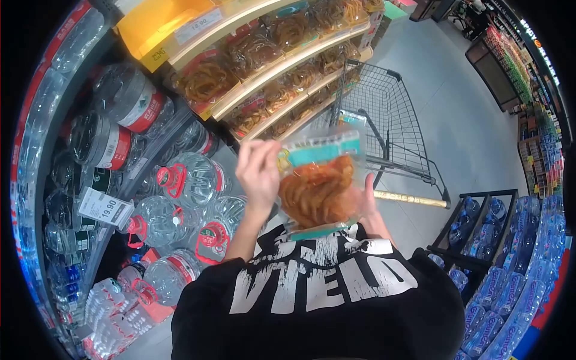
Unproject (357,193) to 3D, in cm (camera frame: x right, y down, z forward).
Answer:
(14.3, 1.4, 40.6)

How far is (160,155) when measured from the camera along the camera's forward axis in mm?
513

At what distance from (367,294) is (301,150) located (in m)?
0.23

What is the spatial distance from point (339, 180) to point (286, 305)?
0.23m

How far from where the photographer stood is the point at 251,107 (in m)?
0.80

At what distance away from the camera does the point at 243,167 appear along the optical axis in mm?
269

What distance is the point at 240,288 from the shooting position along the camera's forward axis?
25.1cm

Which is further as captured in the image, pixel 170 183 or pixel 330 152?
pixel 170 183

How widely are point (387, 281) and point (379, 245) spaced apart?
0.12 metres

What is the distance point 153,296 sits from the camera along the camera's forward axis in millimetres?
487

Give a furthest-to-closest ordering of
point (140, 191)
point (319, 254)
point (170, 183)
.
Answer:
point (140, 191), point (170, 183), point (319, 254)

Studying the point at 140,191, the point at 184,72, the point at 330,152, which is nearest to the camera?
the point at 330,152

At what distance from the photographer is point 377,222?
0.40 meters

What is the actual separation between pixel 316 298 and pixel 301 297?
0.02 metres

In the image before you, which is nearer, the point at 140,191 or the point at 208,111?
the point at 208,111

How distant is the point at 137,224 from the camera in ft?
1.59

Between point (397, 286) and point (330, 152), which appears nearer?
point (397, 286)

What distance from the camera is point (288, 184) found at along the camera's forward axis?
0.33 metres

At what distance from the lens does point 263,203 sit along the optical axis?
29.9 cm

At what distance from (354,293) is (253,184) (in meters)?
0.21

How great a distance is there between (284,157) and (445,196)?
2.222ft

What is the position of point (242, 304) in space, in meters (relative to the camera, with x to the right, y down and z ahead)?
(-0.073, 0.162, 0.212)

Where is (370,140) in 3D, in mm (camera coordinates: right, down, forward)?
(478, -298, 1077)
